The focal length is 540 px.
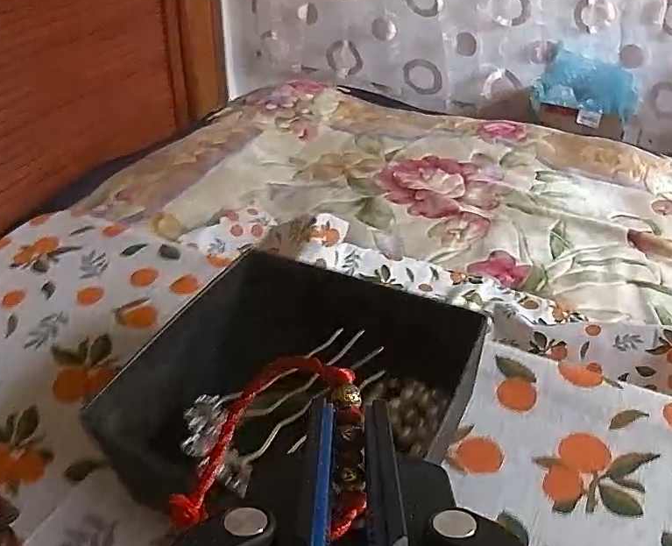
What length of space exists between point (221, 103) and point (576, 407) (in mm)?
2290

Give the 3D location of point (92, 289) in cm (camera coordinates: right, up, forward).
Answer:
(-17.0, -1.1, 35.0)

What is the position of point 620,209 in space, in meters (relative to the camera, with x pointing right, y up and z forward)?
(0.582, 0.134, 0.992)

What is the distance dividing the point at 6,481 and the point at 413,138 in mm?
1179

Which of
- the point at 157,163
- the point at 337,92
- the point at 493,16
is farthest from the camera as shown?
the point at 493,16

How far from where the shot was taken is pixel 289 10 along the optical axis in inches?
80.82

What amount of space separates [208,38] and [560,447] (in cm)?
225.1

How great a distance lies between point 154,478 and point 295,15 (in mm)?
2197

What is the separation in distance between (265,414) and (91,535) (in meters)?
0.10

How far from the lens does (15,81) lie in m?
0.85

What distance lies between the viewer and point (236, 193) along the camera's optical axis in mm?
1015

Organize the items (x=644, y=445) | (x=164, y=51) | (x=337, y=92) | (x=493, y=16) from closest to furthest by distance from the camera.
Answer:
(x=644, y=445)
(x=164, y=51)
(x=337, y=92)
(x=493, y=16)

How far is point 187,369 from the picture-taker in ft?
0.82

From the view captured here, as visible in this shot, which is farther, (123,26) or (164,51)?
(164,51)

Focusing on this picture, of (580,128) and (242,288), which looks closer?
(242,288)

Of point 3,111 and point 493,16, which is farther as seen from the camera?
point 493,16

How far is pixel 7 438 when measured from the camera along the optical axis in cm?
24.7

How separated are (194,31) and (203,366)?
1257 millimetres

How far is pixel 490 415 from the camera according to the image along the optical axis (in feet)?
0.84

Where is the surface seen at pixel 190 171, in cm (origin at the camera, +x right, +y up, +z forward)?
(-28.9, 20.2, 103.6)

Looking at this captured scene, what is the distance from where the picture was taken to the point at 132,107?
1.18 m

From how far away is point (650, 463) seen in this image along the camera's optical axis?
0.22 metres

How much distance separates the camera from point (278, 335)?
0.28 m
